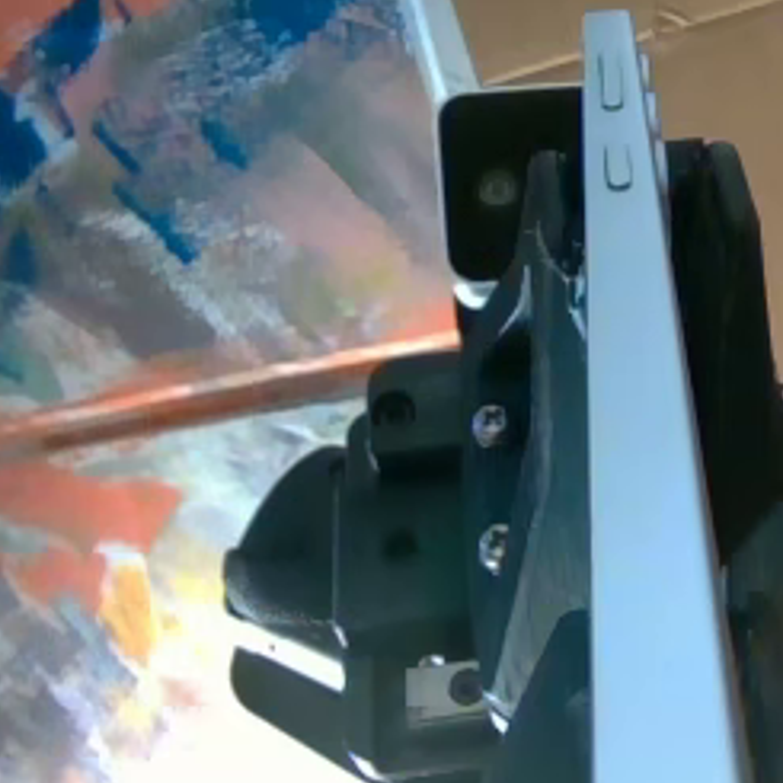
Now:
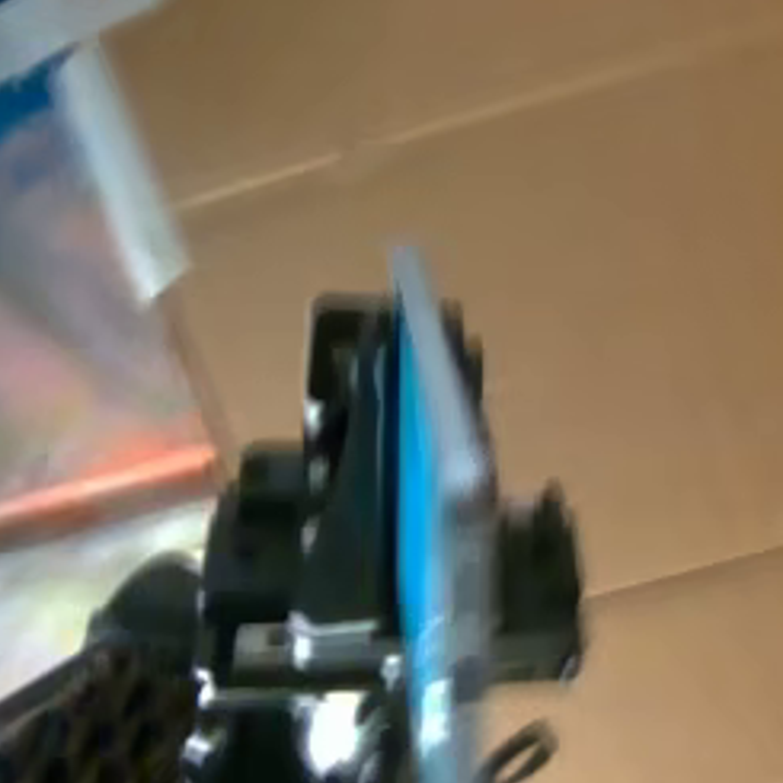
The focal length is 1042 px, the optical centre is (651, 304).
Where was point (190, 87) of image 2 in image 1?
out of view
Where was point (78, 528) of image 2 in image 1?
hidden
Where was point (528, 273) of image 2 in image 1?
out of view
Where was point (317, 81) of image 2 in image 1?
out of view
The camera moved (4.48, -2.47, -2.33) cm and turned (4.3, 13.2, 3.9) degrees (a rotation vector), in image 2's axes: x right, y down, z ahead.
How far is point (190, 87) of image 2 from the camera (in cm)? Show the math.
Match in image 1: out of view, so can't triangulate
Depth: about 76.6 cm
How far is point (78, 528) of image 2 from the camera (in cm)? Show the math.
Match in image 1: hidden, so can't triangulate
Depth: about 83.3 cm
